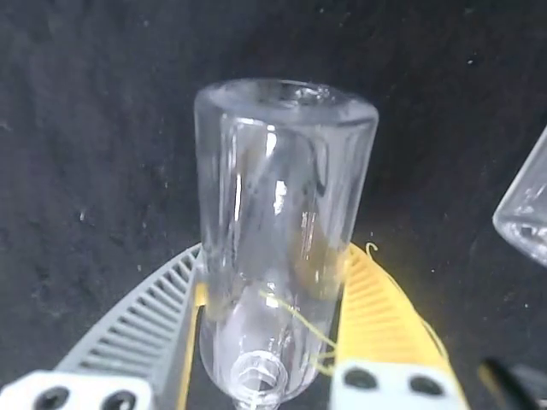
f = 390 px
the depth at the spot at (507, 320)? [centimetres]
Estimated at 16.0 centimetres.

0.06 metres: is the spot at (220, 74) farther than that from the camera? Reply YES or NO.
YES

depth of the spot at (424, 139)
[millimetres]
Somewhere near 115 millimetres.

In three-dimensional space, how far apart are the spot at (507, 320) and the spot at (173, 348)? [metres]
Roughly 0.141 metres.

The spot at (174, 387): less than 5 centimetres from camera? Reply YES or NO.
NO

